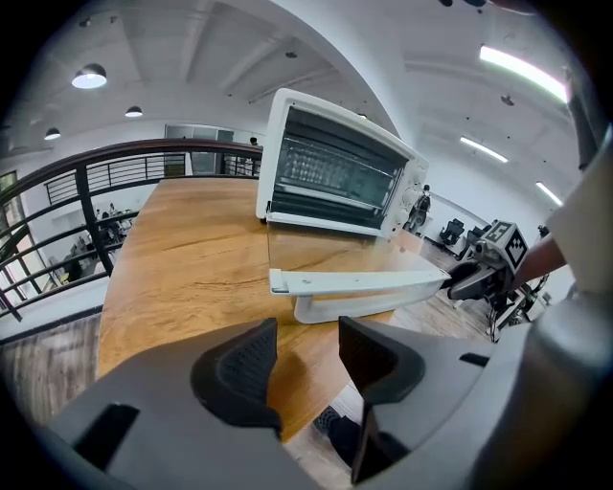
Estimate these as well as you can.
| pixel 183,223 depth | 0.25 m |
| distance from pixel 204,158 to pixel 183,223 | 5.85 m |
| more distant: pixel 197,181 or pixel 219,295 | pixel 197,181 |
